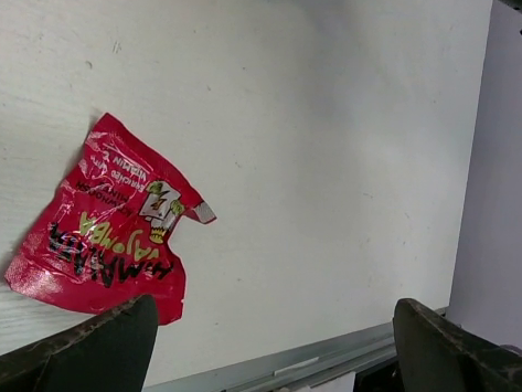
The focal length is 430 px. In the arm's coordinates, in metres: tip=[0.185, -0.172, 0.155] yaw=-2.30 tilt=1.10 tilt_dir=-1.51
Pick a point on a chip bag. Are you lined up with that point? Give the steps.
Chip bag: at (96, 252)
Spot straight below the gripper: (79, 260)
Gap right in the image ≈ 0.009 m
Gap up in the image ≈ 0.003 m
Image right, in the arm's axes = (cos(yaw), sin(yaw)) = (cos(-2.30), sin(-2.30)) = (-0.666, -0.746)
Image up, in the arm's axes = (-sin(yaw), cos(yaw)) = (0.746, -0.666)
Move = gap right × image right + gap up × image up = 0.009 × (-0.666, -0.746) + 0.003 × (0.746, -0.666) = (-0.004, -0.009) m
Goal = tip + move = (0.185, -0.172) + (-0.004, -0.009) = (0.181, -0.181) m
Distance to move = √((-0.004)² + (-0.009)²) = 0.010 m
Lined up (within 0.02 m)? 0.010 < 0.02, so yes
